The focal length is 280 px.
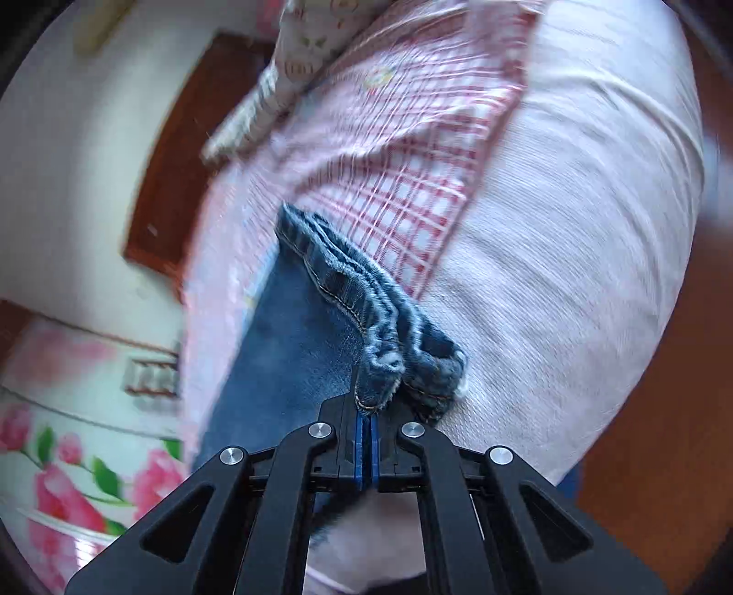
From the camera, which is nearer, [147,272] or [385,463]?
[385,463]

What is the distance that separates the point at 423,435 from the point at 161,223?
8.062 feet

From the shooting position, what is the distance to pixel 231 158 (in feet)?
4.351

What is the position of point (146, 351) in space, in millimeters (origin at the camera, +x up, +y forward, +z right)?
(-433, 2145, -2151)

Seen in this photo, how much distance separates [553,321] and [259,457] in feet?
0.340

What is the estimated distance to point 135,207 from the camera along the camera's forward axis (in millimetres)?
1615

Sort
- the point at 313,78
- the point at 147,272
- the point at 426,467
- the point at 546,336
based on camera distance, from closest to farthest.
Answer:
the point at 426,467 → the point at 546,336 → the point at 313,78 → the point at 147,272

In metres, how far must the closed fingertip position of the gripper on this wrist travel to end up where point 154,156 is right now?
2.481

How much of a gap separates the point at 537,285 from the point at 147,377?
246.8 cm

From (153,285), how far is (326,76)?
245.0 cm

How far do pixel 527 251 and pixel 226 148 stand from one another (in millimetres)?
1654

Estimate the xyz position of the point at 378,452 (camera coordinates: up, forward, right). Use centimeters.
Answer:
(-4.1, 7.2, 0.3)

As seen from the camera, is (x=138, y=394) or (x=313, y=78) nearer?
(x=313, y=78)

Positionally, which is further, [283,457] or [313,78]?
[313,78]

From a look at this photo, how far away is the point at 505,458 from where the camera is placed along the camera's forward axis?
6.1 cm

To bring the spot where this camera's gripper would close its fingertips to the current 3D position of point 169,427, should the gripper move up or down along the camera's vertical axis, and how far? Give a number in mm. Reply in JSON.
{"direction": "down", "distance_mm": 875}

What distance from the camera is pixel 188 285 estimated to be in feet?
5.153

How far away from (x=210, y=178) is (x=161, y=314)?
52.74 inches

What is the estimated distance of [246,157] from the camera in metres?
1.043

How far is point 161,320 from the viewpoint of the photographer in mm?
2191

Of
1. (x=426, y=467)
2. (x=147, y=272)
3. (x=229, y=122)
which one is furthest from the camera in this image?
(x=147, y=272)

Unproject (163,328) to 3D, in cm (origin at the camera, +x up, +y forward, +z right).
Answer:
(-20.2, 223.4, -196.0)

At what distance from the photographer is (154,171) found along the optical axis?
156.7 cm

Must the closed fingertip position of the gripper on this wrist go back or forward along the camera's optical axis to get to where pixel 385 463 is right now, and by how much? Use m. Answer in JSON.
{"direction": "back", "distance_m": 0.061}

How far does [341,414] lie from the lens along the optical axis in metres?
0.090

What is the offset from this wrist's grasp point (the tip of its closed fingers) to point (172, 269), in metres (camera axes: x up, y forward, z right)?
(0.344, 1.792, -1.591)

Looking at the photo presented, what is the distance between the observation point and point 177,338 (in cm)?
235.2
